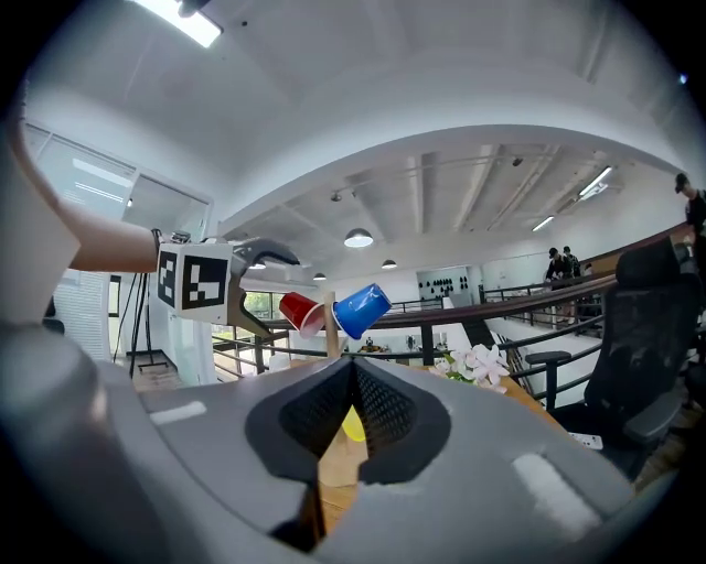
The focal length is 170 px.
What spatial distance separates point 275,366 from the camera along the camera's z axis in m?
0.456

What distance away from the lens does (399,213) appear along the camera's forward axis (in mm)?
4707

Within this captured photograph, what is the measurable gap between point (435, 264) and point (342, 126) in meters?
6.034

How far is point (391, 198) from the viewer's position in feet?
13.113

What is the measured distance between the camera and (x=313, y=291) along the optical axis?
780.4 centimetres

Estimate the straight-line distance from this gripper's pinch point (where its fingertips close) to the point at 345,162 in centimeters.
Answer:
137.4

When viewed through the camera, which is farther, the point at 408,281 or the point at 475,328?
the point at 408,281

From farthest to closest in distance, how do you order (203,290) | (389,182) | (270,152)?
1. (389,182)
2. (270,152)
3. (203,290)

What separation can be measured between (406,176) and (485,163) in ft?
5.385

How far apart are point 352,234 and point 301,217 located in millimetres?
1930

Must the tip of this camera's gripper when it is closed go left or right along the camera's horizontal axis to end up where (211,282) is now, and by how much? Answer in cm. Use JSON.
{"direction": "left", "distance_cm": 13.9}

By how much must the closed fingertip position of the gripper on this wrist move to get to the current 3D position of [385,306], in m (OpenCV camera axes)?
(0.054, -0.006, 0.132)

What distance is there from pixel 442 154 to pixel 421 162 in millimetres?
433

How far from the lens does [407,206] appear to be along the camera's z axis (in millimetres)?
4387

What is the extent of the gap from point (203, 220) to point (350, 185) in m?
2.543

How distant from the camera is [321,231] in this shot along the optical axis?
481.8 centimetres

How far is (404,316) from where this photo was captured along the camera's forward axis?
2.864 ft

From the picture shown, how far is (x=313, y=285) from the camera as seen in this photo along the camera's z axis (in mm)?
7708

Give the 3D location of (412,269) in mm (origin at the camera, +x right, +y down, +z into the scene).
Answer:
(2349, -223, 6449)

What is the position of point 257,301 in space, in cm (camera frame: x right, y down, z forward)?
(-374.2, 103.4, 590.1)

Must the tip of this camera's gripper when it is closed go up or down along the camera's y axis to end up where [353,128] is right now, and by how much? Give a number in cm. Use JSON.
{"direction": "up", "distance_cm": 127.6}

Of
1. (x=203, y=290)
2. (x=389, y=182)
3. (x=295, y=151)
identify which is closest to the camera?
(x=203, y=290)

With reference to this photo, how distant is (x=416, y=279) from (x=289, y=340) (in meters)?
5.885

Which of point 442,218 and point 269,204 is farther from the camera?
point 442,218

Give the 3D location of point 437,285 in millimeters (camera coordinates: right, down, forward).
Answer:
(3760, 495, 6968)

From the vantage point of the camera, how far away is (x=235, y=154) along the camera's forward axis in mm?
1775

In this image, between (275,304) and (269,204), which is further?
(275,304)
